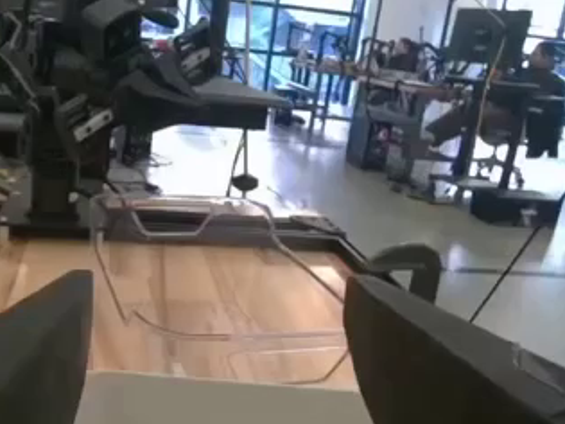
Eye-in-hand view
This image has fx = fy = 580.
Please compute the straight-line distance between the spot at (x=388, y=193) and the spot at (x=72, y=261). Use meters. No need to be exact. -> My estimate is 4.31 m.
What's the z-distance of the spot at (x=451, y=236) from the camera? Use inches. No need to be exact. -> It's about 154 in away.
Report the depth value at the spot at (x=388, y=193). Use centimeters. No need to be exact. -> The camera is 479 cm from the spot at (x=388, y=193).
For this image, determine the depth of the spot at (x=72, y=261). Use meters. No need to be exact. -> It's 0.61 m away.
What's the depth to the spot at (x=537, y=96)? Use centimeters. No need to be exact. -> Somewhere near 467 cm.
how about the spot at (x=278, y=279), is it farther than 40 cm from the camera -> yes
